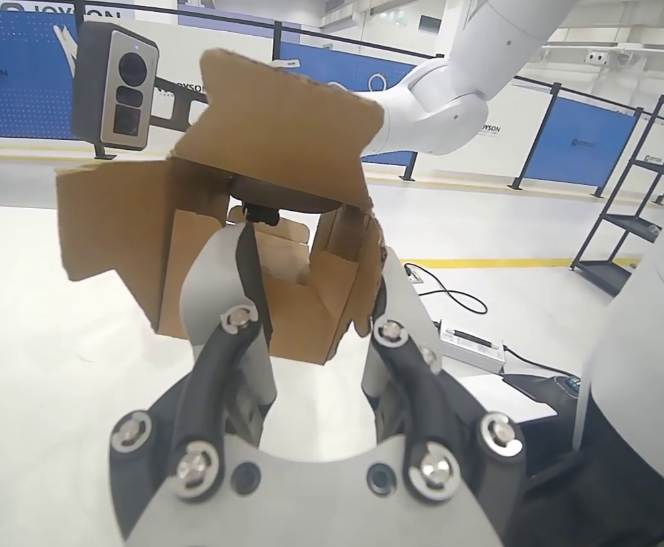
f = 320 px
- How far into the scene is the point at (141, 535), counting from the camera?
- Roughly 2.0 in
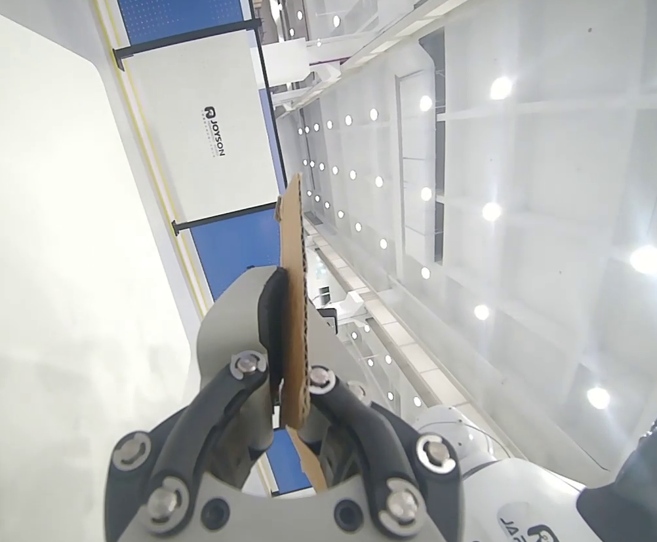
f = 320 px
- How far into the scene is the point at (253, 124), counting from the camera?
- Roughly 108.5 in
